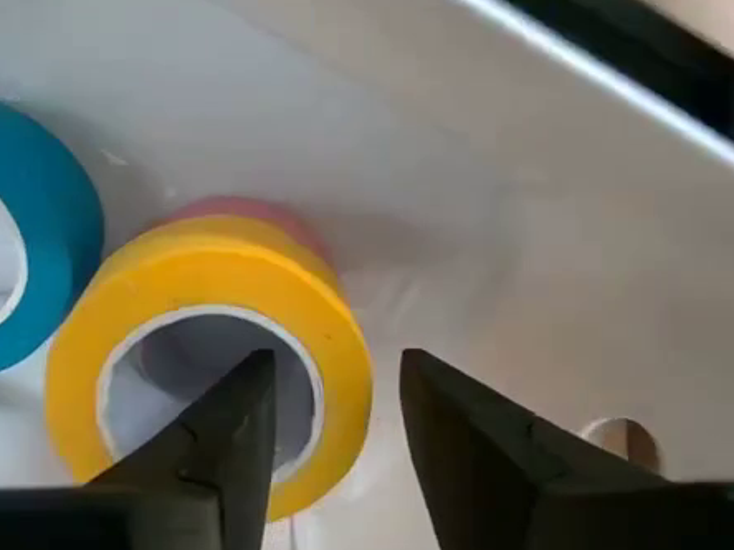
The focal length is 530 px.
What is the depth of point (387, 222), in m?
0.130
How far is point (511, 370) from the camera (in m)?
0.136
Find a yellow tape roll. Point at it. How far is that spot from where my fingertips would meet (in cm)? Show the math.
Where the fingertips would meet: at (344, 369), depth ≈ 10.9 cm
Yellow tape roll: at (212, 283), depth ≈ 8.8 cm
Ahead = object depth - fingertip depth = 8.8 - 10.9 = -2.1 cm
Right of the fingertips ≈ -2.4 cm
Down from the fingertips ≈ -1.8 cm
Distance = √(ahead² + right² + down²) = √((-2.1)² + (-2.4)² + (-1.8)²) = 3.7 cm
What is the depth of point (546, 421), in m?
0.072
